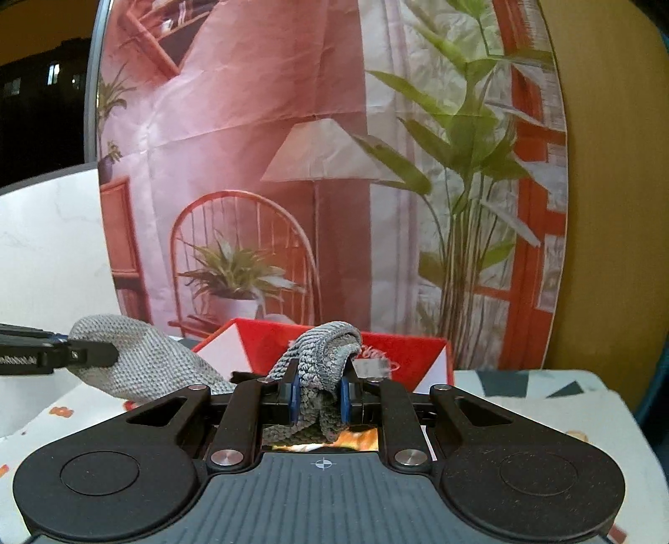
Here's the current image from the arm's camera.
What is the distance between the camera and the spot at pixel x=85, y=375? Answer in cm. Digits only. 16.4
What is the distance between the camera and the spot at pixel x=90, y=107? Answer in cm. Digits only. 88.5
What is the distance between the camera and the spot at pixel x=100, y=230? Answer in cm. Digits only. 96.0
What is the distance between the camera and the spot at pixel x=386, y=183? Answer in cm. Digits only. 53.6
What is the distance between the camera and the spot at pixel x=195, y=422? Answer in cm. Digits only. 7.4
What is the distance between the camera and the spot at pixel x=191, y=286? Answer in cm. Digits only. 75.8
